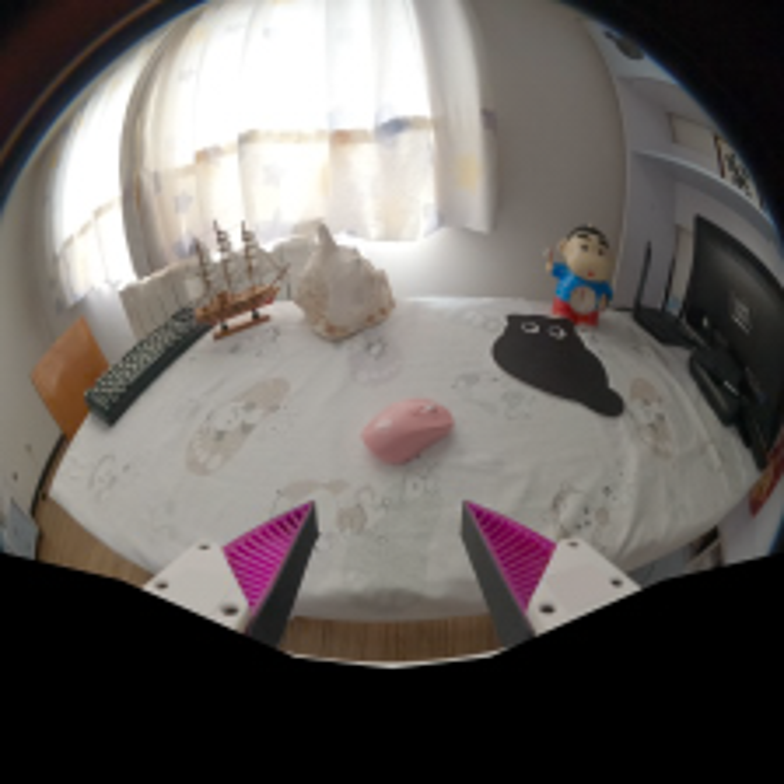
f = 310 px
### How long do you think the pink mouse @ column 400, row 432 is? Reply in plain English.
Judging from the image, the pink mouse @ column 400, row 432 is about 92 millimeters long.

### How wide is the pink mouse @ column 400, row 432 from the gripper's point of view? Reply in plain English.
Width-wise, the pink mouse @ column 400, row 432 comes in at 55 millimeters.

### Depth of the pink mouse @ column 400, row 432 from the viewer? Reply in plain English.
Looking through the camera, the pink mouse @ column 400, row 432 is about 332 millimeters away.

